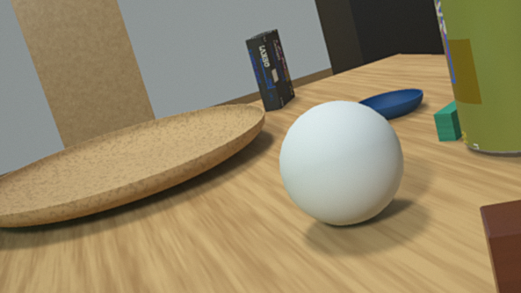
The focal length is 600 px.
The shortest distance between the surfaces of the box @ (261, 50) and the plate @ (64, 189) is 4.5 centimeters.
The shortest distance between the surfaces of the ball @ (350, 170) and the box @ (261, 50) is 29.4 centimeters.
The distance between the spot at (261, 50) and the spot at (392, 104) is 16.2 centimeters.
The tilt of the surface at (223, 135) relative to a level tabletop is 12°.
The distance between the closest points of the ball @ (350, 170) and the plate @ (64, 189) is 11.4 centimeters.
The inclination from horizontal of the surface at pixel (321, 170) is 77°.
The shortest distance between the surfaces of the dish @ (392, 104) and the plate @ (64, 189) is 6.9 centimeters.
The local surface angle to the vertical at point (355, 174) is 2°.
